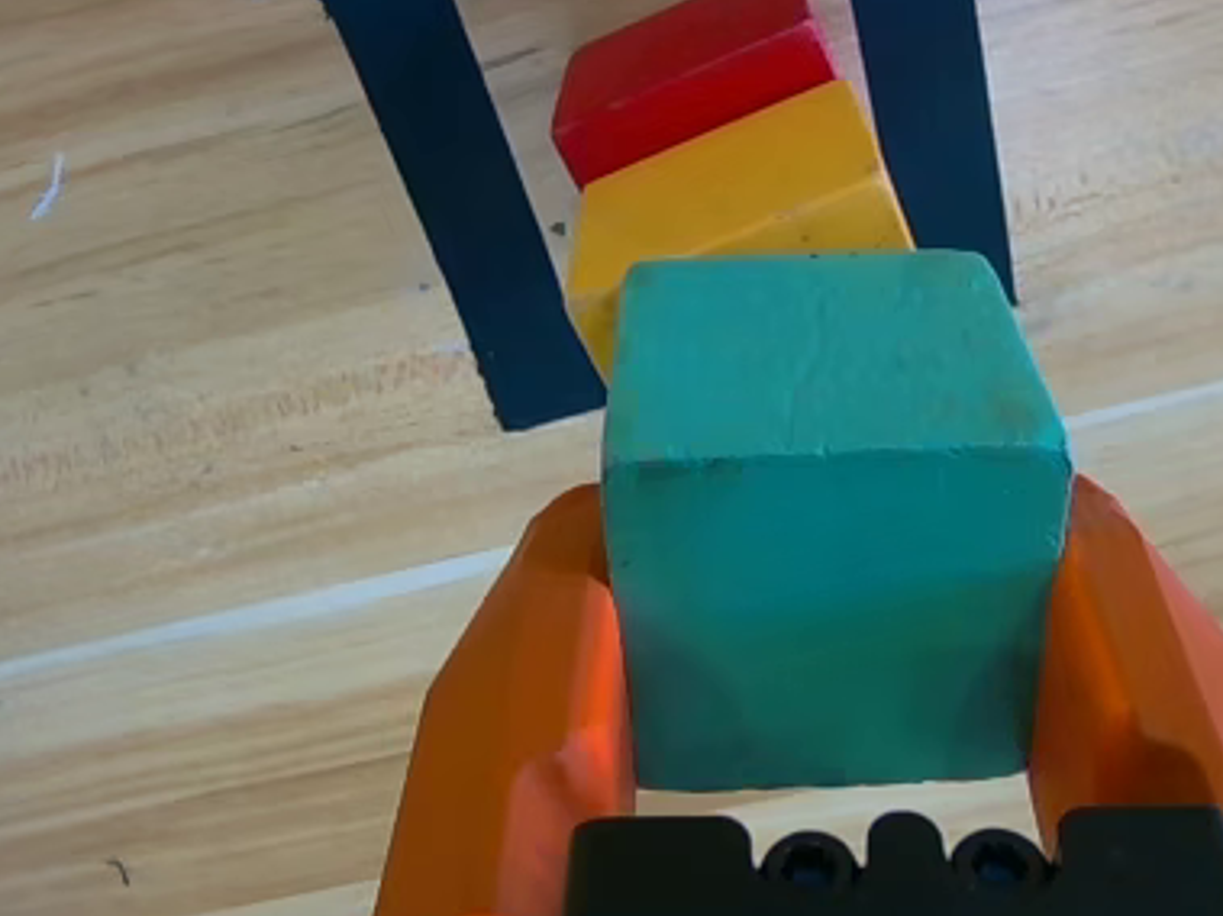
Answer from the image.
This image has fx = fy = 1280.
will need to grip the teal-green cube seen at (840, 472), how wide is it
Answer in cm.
3.9 centimetres.
